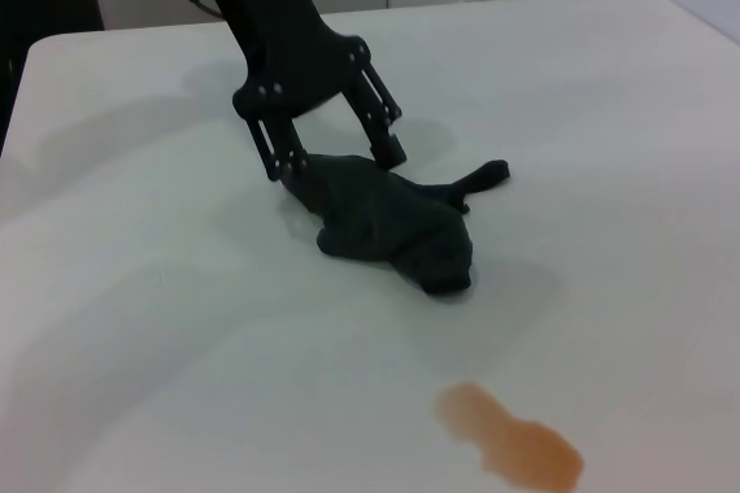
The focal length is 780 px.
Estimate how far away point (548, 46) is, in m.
0.659
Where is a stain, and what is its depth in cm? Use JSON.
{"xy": [523, 450], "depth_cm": 33.6}
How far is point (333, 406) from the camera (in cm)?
35.6
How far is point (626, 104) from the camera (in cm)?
58.1
